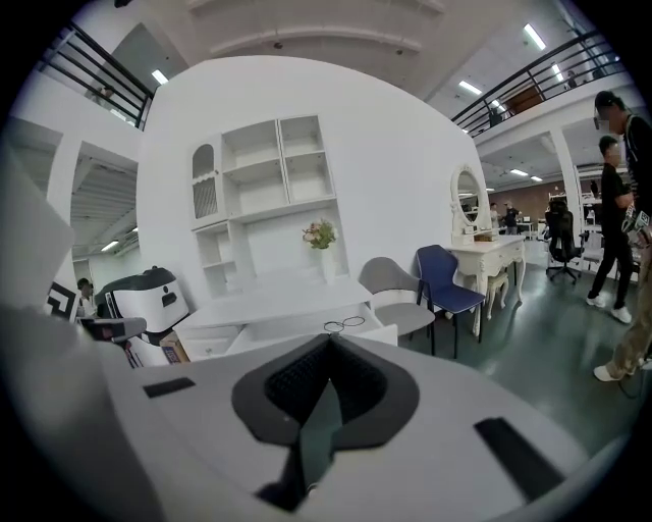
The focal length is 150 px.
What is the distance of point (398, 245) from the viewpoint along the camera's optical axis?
1242 mm

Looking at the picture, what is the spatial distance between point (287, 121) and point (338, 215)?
2.465 feet

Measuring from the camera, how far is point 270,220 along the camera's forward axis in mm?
1105

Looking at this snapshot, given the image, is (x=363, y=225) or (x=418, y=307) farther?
(x=363, y=225)

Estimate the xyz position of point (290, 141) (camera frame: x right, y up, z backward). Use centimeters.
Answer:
(-30.1, 95.1, -102.2)

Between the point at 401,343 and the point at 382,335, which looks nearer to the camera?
the point at 382,335

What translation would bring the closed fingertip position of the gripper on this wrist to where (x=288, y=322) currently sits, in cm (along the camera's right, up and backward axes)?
(-18.0, -23.4, -57.4)

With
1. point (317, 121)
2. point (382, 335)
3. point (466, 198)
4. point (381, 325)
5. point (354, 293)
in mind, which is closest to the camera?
point (382, 335)

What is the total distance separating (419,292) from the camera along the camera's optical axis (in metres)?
1.053

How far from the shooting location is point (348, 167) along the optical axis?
1.105 metres

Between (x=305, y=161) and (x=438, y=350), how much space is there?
1.755 meters

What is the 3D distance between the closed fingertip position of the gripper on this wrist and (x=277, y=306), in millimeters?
636

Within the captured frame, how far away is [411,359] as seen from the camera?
66 millimetres

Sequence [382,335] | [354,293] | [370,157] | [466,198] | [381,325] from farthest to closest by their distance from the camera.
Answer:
[466,198], [370,157], [354,293], [381,325], [382,335]

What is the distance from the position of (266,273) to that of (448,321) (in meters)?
1.806

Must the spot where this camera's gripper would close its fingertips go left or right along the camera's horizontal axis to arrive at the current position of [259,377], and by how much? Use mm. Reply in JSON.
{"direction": "left", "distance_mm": 22}

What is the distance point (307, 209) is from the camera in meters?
1.082

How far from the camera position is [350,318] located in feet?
2.308

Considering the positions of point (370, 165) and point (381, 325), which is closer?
point (381, 325)

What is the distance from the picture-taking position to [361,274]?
120.8cm

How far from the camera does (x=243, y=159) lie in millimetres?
998

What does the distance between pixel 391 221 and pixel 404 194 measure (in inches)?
11.26

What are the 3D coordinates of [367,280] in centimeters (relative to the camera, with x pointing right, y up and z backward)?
(30.3, -15.4, -119.1)

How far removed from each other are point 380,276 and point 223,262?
3.709ft

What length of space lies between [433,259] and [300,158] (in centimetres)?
133.1

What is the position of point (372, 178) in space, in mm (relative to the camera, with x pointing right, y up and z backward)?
(353, 670, -1141)

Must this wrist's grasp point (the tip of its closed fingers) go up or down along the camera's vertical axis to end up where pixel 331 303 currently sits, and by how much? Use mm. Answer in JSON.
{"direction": "down", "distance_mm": 120}
